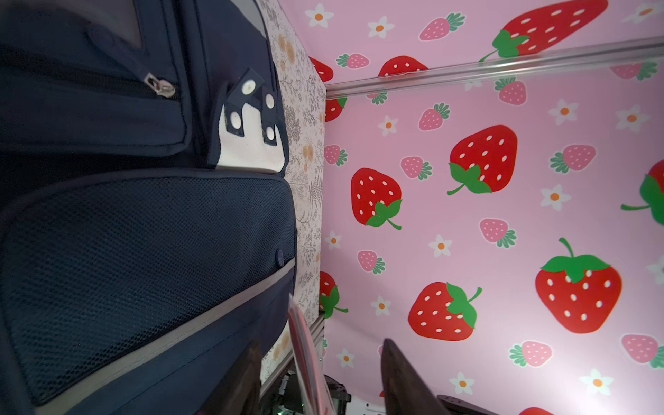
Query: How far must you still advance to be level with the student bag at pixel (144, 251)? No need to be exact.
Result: Estimated 6 cm.
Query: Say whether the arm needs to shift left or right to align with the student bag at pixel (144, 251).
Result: For the student bag at pixel (144, 251), it's left.
